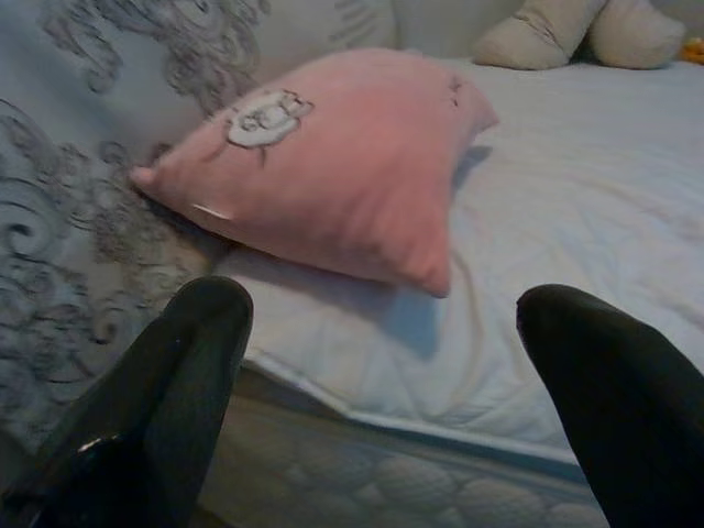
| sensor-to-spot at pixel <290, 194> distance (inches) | 13.4 |
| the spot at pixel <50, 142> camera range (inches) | 11.8 |
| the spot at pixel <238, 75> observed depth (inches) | 18.8 |
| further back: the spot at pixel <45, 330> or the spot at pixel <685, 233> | spot at pixel <685, 233> |
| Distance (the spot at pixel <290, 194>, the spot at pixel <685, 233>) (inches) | 16.3 |
